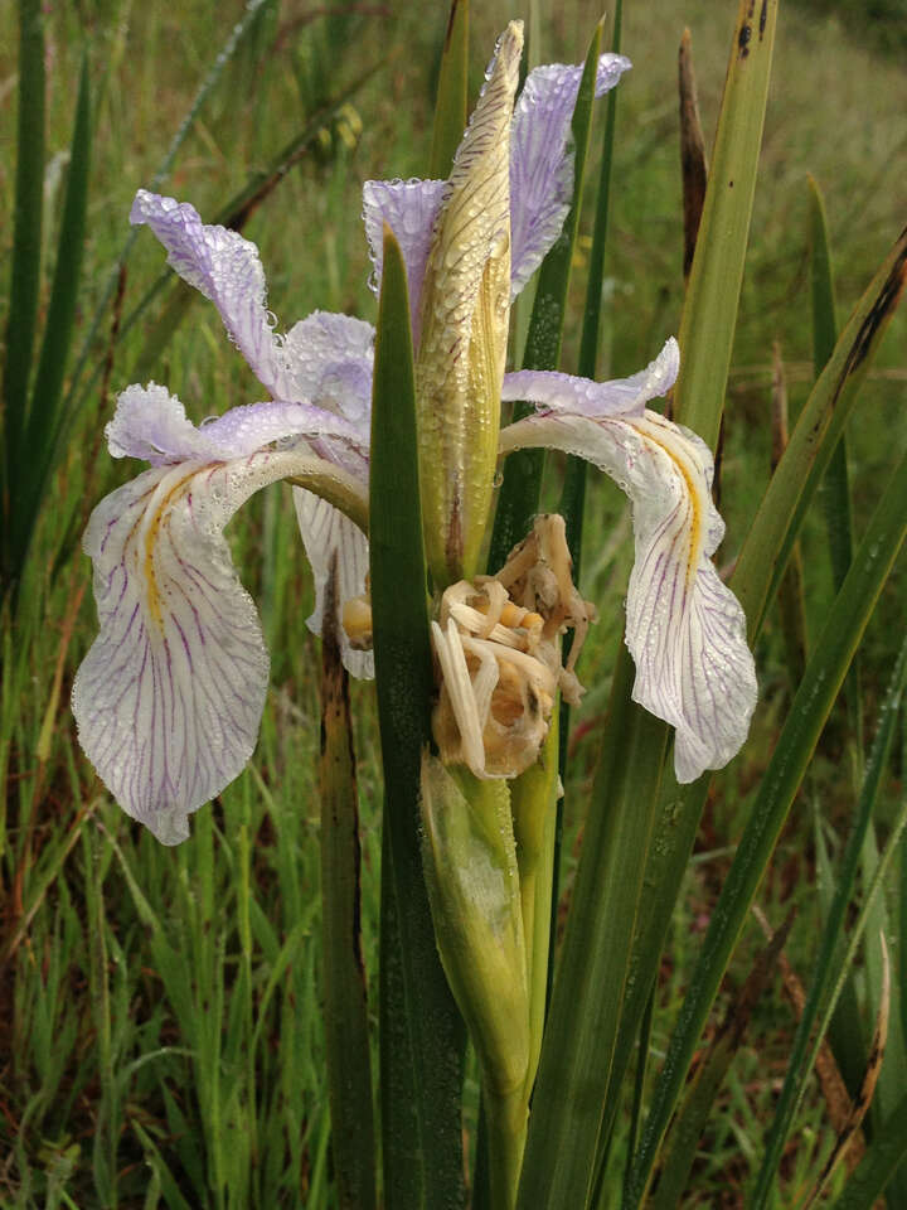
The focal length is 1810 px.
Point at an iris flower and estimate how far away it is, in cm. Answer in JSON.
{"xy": [319, 445], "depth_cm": 20.7}
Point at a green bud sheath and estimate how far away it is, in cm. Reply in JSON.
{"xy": [466, 329], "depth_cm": 20.2}
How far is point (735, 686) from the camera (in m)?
0.201
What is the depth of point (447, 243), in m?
0.202
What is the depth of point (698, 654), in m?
0.202
